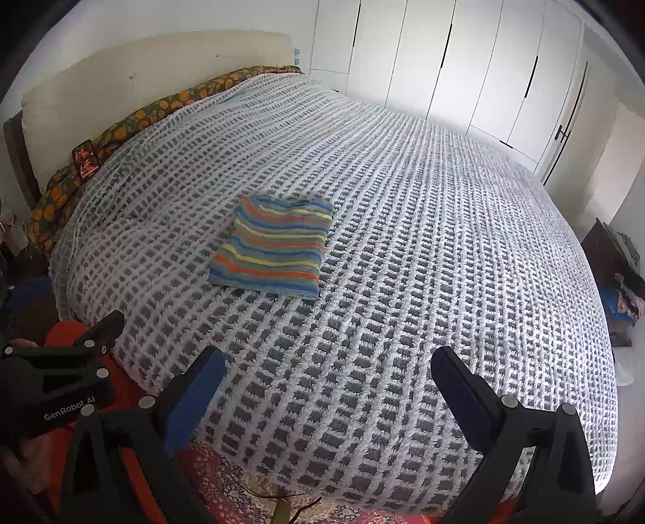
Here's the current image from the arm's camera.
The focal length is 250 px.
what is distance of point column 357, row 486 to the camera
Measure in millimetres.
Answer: Around 246 millimetres.
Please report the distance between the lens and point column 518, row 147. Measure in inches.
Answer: Close to 67.5 inches.
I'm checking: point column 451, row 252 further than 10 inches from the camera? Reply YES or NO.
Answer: YES
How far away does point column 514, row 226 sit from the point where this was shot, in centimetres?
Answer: That's 68.3 centimetres.
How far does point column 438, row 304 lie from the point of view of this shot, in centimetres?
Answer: 45.5 centimetres or so.
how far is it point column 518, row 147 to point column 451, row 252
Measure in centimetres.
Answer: Around 241.2 centimetres, point to point.
